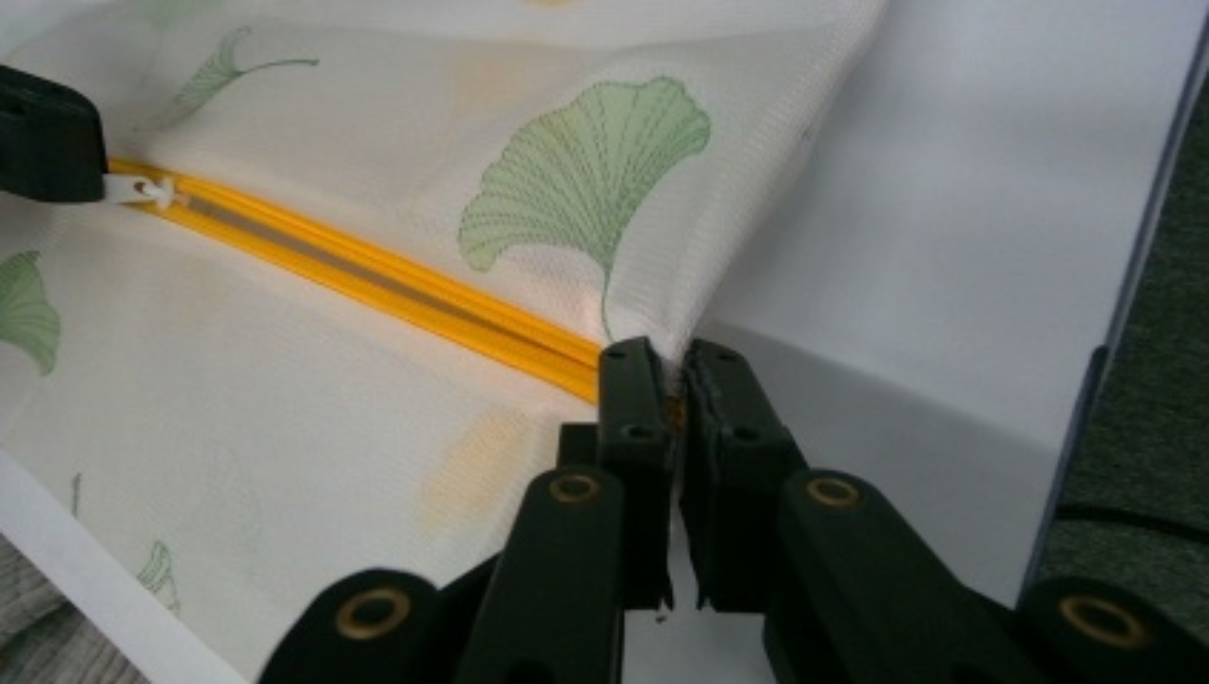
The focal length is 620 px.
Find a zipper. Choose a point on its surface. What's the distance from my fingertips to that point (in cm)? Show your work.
Where the fingertips would meet: at (652, 378), depth ≈ 11.2 cm
Zipper: at (357, 269), depth ≈ 15.2 cm
Forward = object depth - fingertip depth = 15.2 - 11.2 = 4.0 cm
Right of the fingertips ≈ -6.9 cm
Down from the fingertips ≈ -2.4 cm
Distance = √(forward² + right² + down²) = √(4.0² + (-6.9)² + (-2.4)²) = 8.3 cm
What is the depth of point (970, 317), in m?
0.10
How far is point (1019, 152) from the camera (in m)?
0.10
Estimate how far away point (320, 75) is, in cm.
17.9
